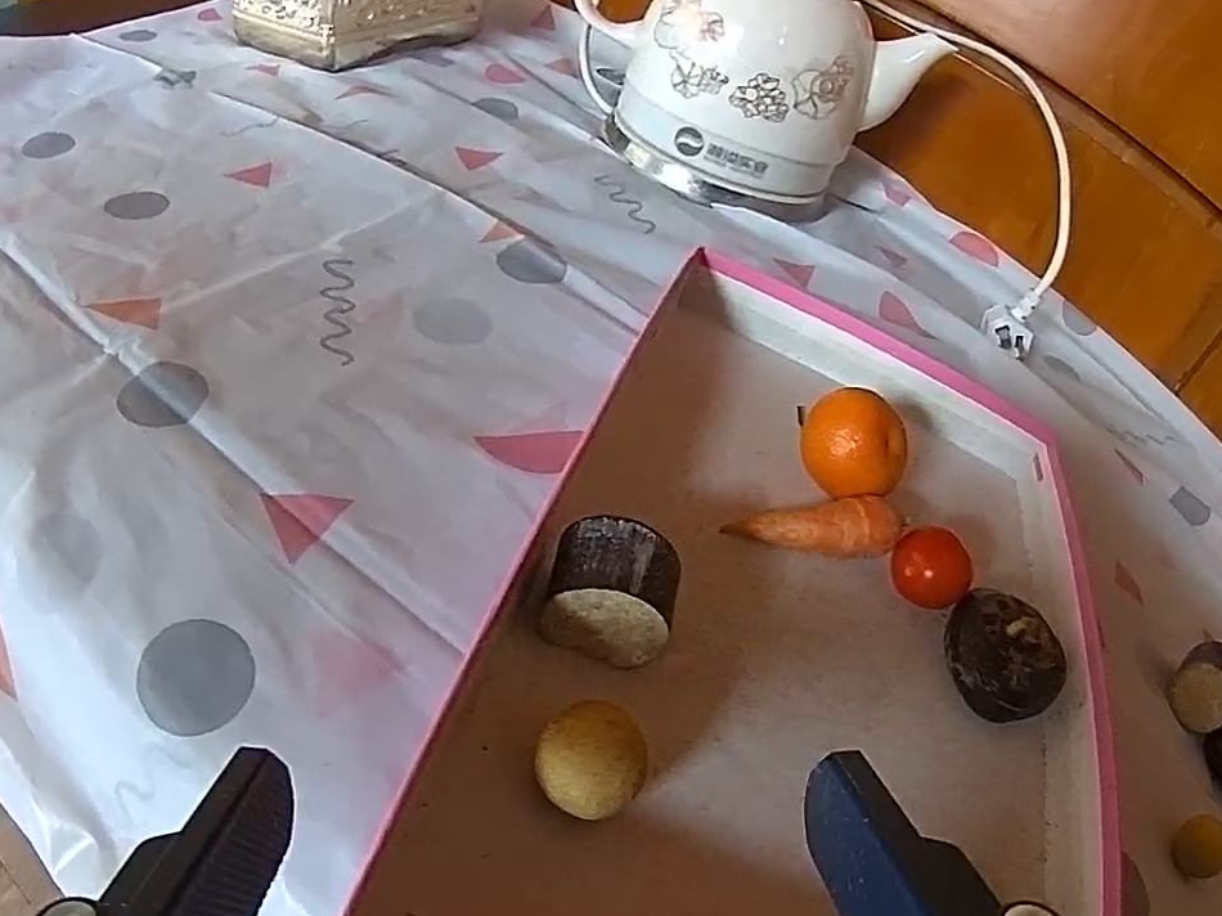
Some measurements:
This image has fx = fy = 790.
Q: Find which of the small tomato and the yellow ball fruit at pixel [589, 760] lies farther from the camera.
Options: the yellow ball fruit | the small tomato
A: the small tomato
Q: Find which of the white kettle and the pink-rimmed box lies farther from the camera.
Options: the white kettle | the pink-rimmed box
A: the white kettle
Q: So how far away from us is the dark round fruit at pixel [1005, 654] in this picture?
Options: 769 millimeters | 216 millimeters | 407 millimeters
A: 216 millimeters
Q: Give the 3D distance separating the dark round fruit at pixel [1005, 654] and the patterned tablecloth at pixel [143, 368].
Options: 293 millimeters | 147 millimeters | 584 millimeters
A: 293 millimeters
Q: Does a 55 millimeters opening suffice to grasp the yellow ball fruit at pixel [589, 760] across its width?
Options: Yes | No
A: Yes
Q: What's the spatial distance between the carrot at pixel [818, 525] and the yellow ball fruit at pixel [589, 760]?
Options: 123 millimeters | 206 millimeters | 576 millimeters | 344 millimeters
A: 123 millimeters
